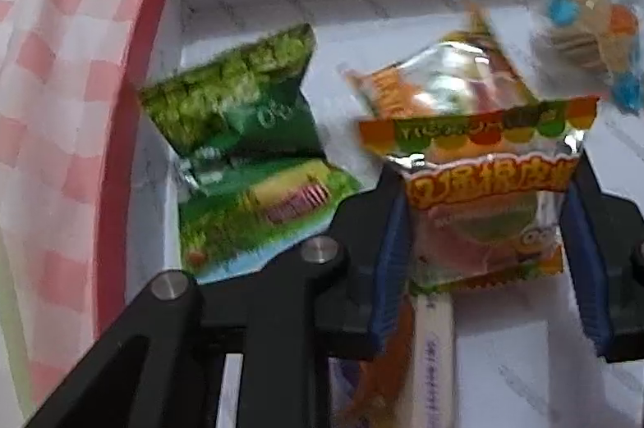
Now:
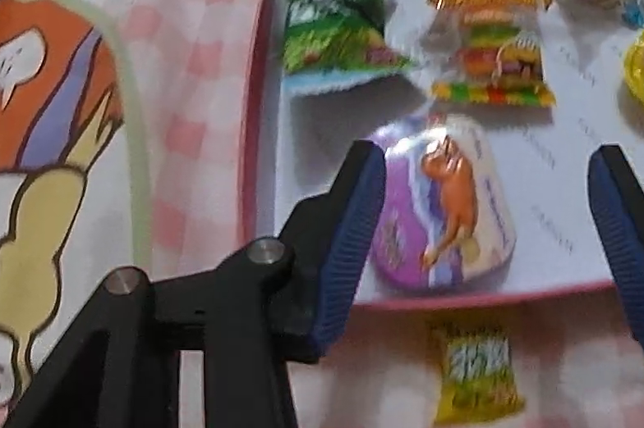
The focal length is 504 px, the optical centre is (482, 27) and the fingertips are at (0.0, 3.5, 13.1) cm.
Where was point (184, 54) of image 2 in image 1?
[58, 171]
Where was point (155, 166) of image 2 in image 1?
[28, 323]
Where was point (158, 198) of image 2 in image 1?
[37, 363]
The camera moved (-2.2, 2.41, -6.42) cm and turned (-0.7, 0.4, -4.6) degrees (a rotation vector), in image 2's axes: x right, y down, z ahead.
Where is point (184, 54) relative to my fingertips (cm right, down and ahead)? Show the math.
Same point in image 1: (58, 171)
Lens distortion: too large to triangulate
Depth by eye ≈ 18.0 cm
Right of the camera ≈ -12.2 cm
Down from the camera ≈ 1.1 cm
Offset = (right, down, depth) - fingertips = (-12.2, 1.1, 18.0) - (0.0, 3.5, 13.1) = (-12.2, -2.4, 4.9) cm
Would closing now pinch that exact spot? no
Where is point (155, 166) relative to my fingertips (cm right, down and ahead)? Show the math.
Same point in image 1: (28, 323)
Lens distortion: too large to triangulate
Depth by eye ≈ 14.2 cm
Right of the camera ≈ -11.3 cm
Down from the camera ≈ 4.8 cm
Offset = (right, down, depth) - fingertips = (-11.3, 4.8, 14.2) - (0.0, 3.5, 13.1) = (-11.3, 1.3, 1.1) cm
Would closing now pinch that exact spot? no
